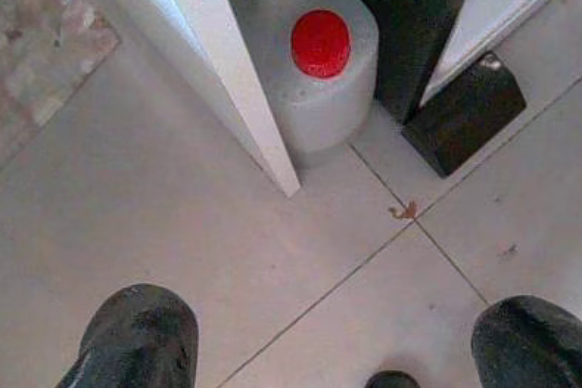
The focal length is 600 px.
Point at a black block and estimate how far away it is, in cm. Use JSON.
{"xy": [461, 114], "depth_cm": 60.9}
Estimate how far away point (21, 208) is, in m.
0.697
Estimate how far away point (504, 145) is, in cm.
64.1
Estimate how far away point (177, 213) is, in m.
0.671
